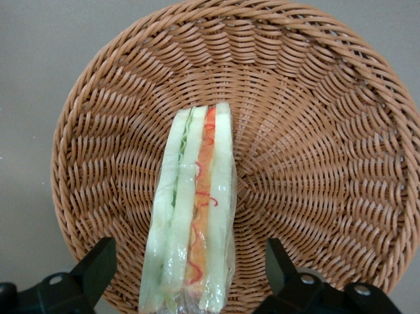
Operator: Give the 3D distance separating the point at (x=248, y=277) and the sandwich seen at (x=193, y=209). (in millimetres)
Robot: ~135 mm
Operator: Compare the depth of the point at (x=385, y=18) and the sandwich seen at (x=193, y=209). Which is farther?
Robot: the point at (x=385, y=18)
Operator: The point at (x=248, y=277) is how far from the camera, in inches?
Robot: ~9.9 in
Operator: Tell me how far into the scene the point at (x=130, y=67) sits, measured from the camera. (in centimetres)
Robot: ~20.0 cm
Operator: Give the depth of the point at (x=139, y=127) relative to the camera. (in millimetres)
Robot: ~239 mm
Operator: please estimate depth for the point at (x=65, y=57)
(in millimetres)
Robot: ~247 mm
